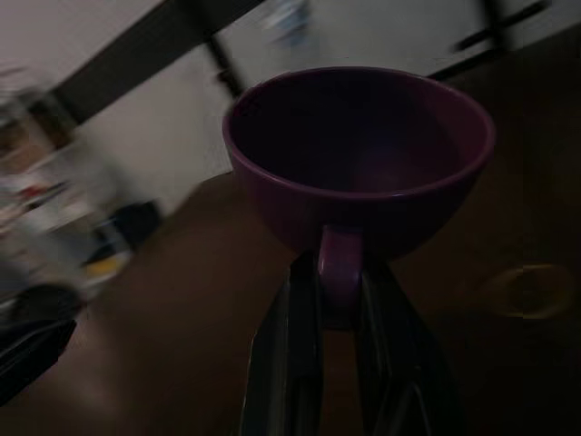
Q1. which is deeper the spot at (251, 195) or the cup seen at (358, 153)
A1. That's the cup seen at (358, 153).

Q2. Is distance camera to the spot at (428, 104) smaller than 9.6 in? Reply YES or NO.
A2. YES

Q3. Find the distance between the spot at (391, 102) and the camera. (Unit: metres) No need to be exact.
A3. Looks like 0.16 m.

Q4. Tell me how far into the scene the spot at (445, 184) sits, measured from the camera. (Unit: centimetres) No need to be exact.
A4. 10 cm, roughly.

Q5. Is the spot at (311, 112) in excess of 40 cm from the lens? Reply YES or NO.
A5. NO

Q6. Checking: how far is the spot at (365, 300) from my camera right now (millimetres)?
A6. Depth: 84 mm.

